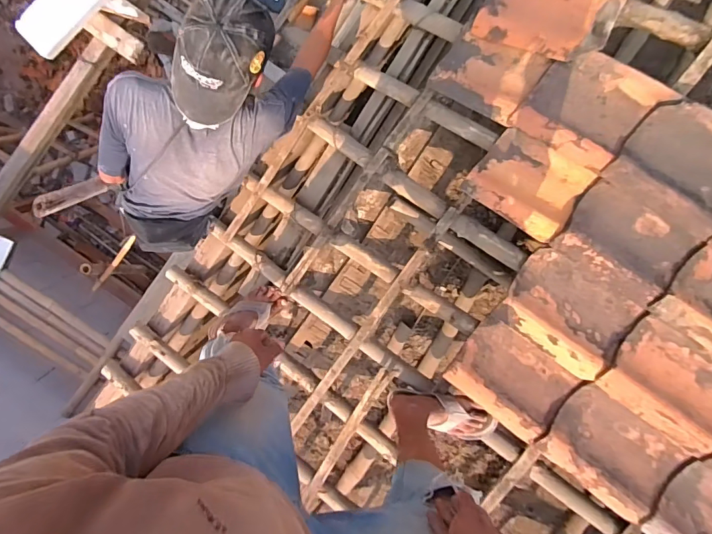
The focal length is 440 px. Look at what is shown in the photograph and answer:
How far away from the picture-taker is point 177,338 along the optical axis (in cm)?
145.9

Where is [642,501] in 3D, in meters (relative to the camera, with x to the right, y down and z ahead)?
(0.618, 0.510, 1.086)

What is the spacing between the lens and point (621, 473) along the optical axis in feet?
3.592

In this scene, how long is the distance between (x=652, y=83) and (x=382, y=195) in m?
0.737

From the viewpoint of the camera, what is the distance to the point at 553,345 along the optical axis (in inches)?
43.72

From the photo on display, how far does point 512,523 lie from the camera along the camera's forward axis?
1.668 metres

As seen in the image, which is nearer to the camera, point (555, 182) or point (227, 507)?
point (227, 507)

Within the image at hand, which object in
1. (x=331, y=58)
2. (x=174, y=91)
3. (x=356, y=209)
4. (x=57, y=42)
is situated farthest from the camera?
(x=57, y=42)

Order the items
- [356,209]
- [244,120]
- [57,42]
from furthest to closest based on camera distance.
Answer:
1. [57,42]
2. [356,209]
3. [244,120]

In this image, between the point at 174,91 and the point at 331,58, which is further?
the point at 331,58

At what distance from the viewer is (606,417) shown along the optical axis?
43.94 inches

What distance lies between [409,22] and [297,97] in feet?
1.466

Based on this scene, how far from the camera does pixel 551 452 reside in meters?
1.116

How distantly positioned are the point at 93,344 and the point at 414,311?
1844 mm

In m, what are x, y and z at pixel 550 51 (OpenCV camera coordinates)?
(0.477, -0.543, 1.121)

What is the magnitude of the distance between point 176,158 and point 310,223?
1.399 feet

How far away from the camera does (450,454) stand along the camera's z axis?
1.638 metres

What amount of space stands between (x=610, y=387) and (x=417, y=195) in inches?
24.92

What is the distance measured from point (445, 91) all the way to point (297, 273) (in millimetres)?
651

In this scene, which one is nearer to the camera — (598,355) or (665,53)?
(598,355)

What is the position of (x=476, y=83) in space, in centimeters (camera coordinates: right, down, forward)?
(30.8, -48.5, 116.2)

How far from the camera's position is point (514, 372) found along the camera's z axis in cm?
117.2

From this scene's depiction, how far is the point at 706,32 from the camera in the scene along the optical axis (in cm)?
110.6
